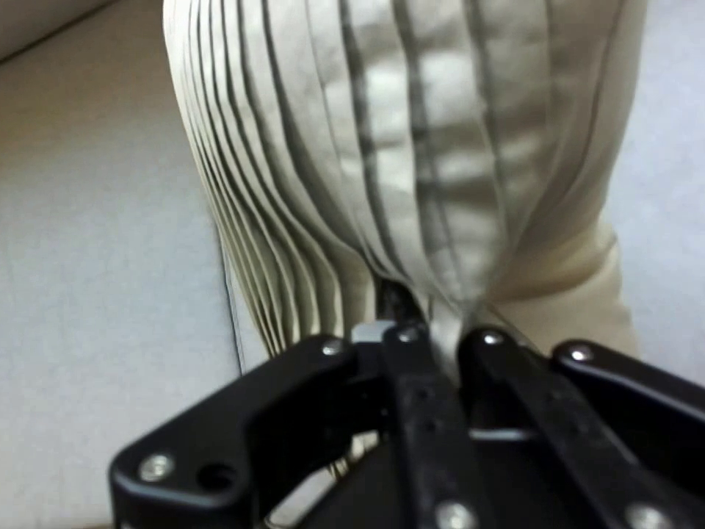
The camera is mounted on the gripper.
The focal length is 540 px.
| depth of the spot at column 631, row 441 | 11 centimetres |
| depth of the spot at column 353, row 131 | 13 centimetres |
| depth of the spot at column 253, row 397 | 10 centimetres |
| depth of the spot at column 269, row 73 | 14 centimetres |
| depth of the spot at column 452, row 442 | 9 centimetres |
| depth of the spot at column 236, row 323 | 60 centimetres |
